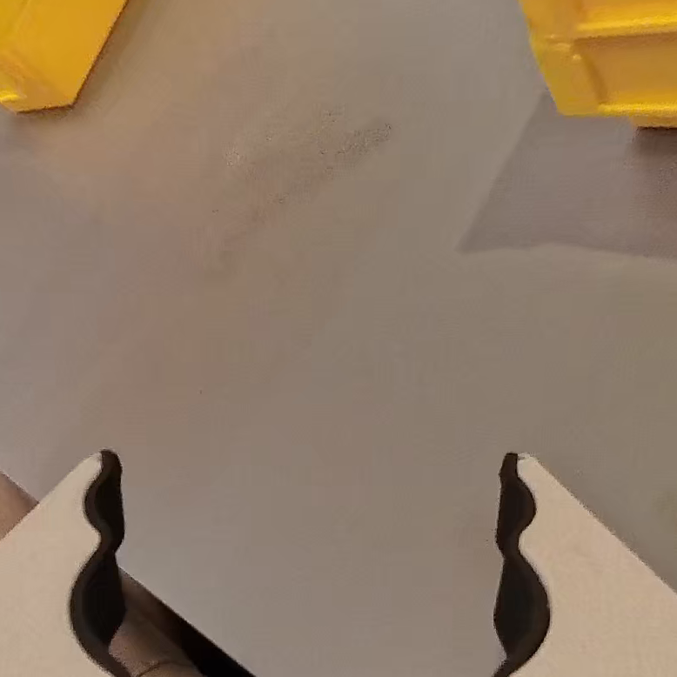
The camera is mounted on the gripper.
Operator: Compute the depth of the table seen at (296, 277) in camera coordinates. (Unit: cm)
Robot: 30.1
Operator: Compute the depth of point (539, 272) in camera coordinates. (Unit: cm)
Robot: 23.9
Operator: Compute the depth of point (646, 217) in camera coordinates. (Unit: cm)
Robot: 22.9
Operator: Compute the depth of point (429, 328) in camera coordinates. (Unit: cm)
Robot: 25.1
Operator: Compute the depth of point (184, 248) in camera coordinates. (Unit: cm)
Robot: 35.5
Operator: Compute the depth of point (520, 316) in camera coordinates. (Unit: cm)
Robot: 23.3
